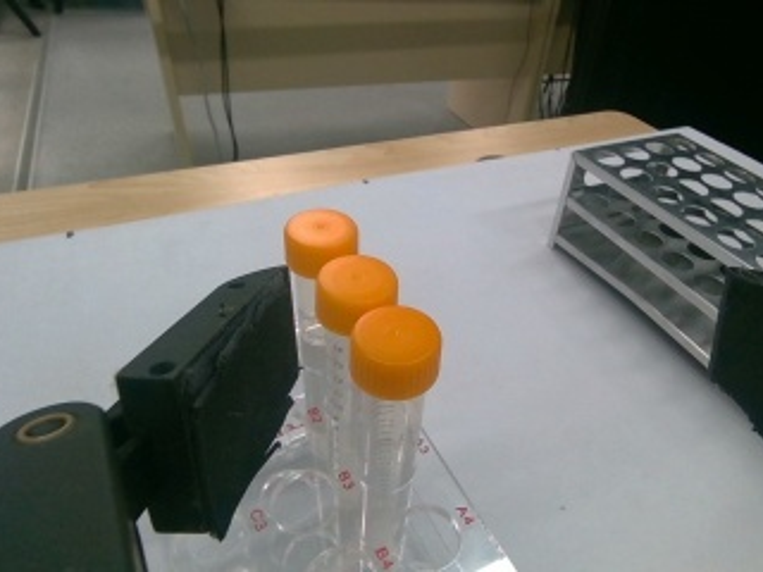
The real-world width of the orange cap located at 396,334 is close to 0.019 meters.
